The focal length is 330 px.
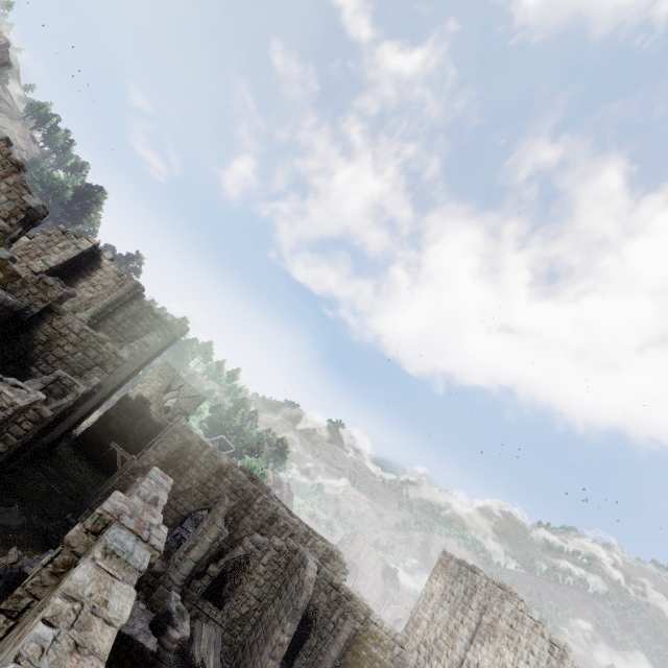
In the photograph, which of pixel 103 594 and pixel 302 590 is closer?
pixel 103 594

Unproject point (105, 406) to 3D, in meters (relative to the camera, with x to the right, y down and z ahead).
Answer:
(-37.70, 11.99, 55.22)

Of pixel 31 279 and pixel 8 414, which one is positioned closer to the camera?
pixel 8 414

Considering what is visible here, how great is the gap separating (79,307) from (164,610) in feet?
74.4

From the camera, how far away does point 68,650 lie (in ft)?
9.40

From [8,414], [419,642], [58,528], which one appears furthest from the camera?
[419,642]

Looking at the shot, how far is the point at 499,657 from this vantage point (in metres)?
17.6

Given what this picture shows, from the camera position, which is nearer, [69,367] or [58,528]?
[58,528]

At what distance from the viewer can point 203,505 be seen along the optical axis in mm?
21766

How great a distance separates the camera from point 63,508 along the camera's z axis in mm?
18953

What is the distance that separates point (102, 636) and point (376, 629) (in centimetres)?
2379

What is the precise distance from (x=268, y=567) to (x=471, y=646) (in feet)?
39.6

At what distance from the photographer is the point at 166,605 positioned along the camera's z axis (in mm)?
13391

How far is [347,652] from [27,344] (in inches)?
981

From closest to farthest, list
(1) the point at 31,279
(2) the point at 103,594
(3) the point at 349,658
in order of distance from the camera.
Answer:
1. (2) the point at 103,594
2. (1) the point at 31,279
3. (3) the point at 349,658

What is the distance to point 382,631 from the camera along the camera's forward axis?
20844 mm

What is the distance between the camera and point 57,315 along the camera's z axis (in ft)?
58.9

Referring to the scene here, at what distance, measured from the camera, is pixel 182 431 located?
71.7 ft

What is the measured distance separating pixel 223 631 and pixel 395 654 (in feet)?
36.0

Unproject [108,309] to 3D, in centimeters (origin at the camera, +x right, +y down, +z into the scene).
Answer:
(-1808, -196, 2672)

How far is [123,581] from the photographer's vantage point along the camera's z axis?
4250mm

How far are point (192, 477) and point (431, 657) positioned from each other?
18250 millimetres

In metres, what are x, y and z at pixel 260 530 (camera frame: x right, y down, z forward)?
(-5.06, 13.54, 22.98)
